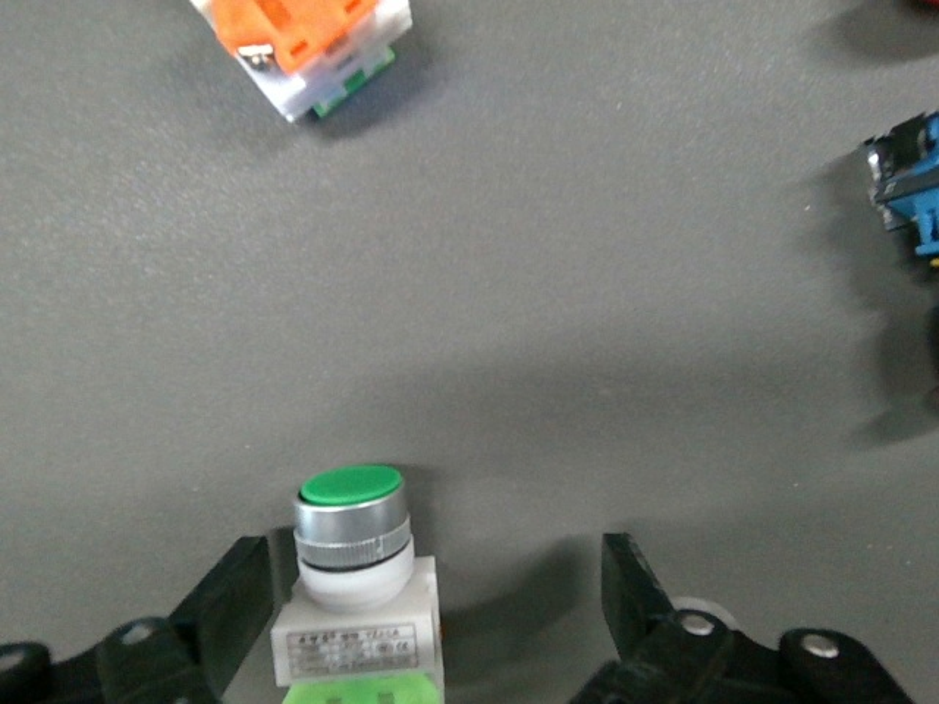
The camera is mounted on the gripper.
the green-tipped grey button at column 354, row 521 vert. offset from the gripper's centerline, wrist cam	1.1 inches up
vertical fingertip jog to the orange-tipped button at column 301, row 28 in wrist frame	5.3 inches up
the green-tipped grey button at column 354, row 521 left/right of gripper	left
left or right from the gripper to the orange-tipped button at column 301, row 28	left
